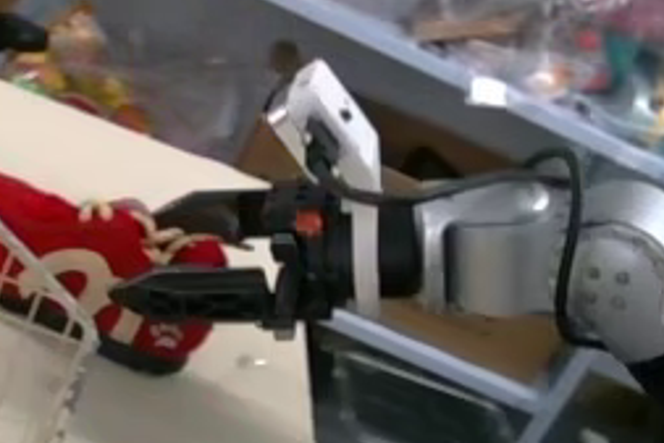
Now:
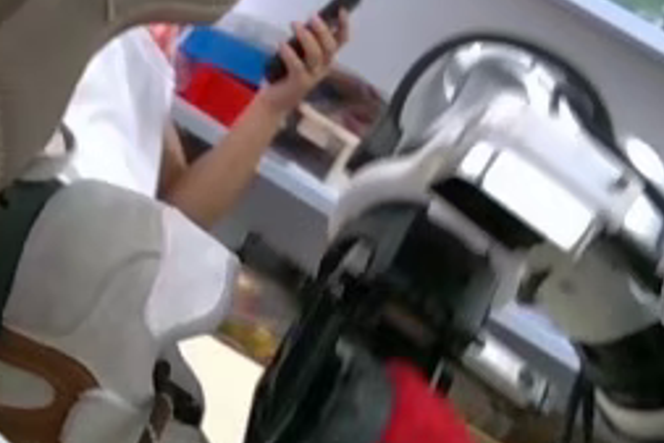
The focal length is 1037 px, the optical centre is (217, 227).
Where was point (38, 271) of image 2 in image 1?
out of view
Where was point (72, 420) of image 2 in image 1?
out of view
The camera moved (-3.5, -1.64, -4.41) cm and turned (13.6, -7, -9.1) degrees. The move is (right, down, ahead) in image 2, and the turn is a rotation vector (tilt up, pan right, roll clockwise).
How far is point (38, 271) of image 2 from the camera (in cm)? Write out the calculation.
In image 1: out of view, so can't triangulate
Depth by eye ≈ 26.7 cm
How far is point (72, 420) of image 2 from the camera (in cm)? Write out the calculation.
In image 1: out of view, so can't triangulate
Depth by eye ≈ 26.9 cm
